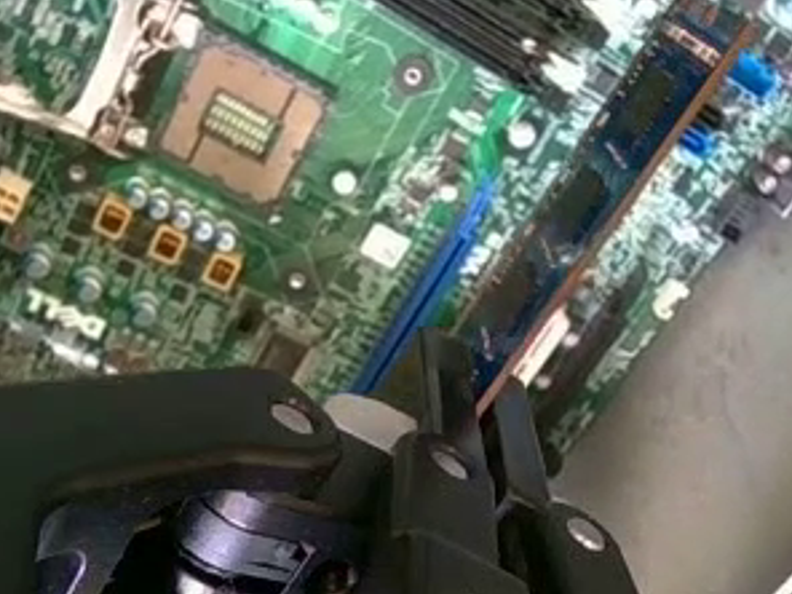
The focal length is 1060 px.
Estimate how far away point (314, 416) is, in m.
0.116
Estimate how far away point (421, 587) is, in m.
0.092
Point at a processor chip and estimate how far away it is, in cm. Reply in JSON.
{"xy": [242, 124], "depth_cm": 31.8}
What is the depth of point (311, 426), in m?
0.114
